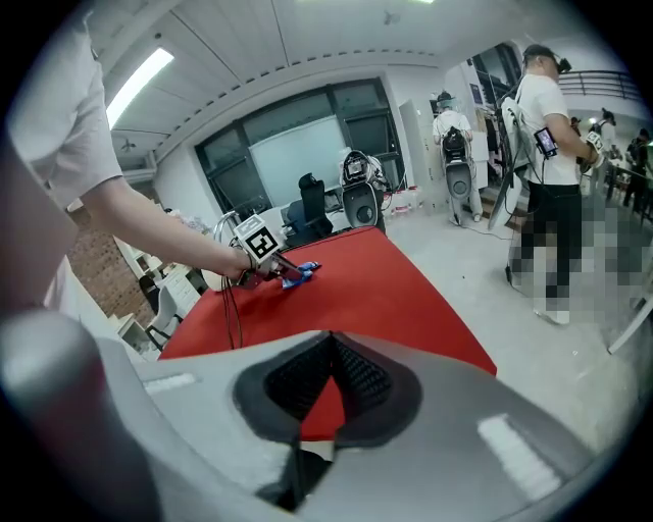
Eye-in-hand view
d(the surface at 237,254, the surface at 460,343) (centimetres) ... 42.6
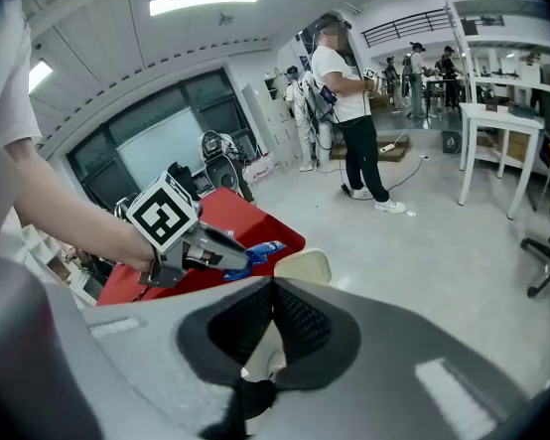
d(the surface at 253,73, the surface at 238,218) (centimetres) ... 340.8
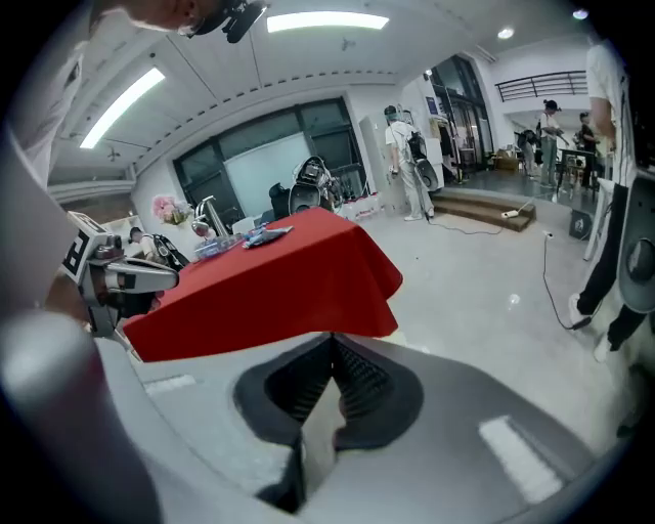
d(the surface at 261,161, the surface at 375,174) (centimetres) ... 213.3
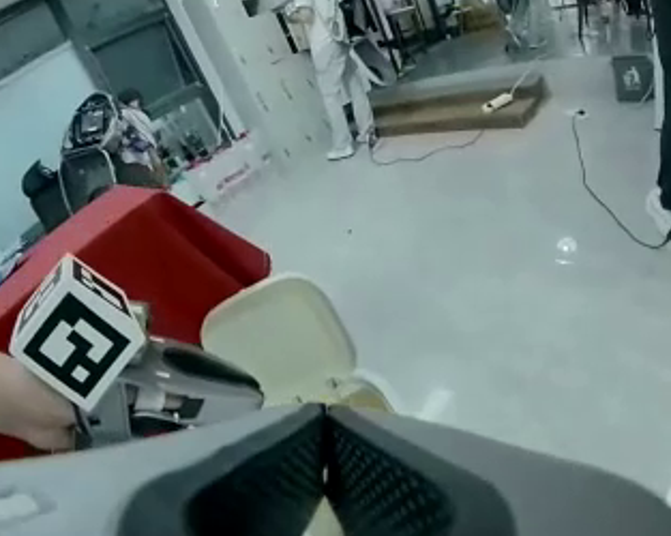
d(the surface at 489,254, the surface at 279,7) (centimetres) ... 276.3
